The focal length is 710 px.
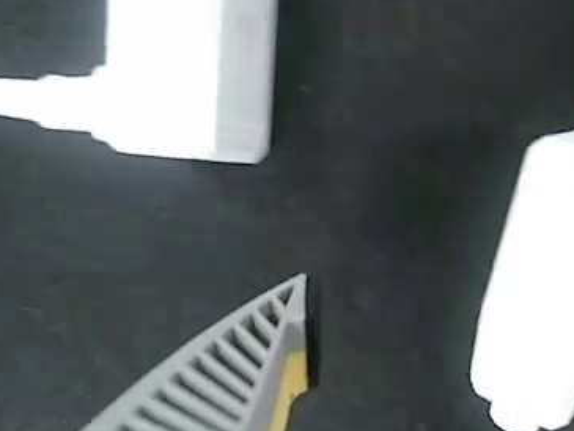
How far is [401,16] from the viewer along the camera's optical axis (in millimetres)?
145

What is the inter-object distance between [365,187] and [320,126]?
1.6 cm

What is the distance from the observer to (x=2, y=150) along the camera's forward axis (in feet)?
0.534

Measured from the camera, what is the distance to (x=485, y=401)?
0.149 metres

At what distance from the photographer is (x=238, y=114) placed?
0.445 feet

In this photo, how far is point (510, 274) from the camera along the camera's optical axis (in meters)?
0.131

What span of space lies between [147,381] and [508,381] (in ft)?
0.225

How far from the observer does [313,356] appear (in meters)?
0.124

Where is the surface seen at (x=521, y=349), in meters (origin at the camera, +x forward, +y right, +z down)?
(0.131, 0.043, 0.025)

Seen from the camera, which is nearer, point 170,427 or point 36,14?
point 170,427

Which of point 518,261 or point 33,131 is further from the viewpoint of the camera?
point 33,131

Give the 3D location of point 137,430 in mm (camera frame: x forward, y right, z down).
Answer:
(95, -19, 27)

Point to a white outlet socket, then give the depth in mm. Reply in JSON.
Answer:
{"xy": [565, 276], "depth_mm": 125}

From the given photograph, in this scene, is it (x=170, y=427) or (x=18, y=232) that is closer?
(x=170, y=427)

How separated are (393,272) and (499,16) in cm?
5.7

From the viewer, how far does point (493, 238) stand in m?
0.146

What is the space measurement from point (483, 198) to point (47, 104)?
8.8 cm

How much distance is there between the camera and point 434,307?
149 millimetres
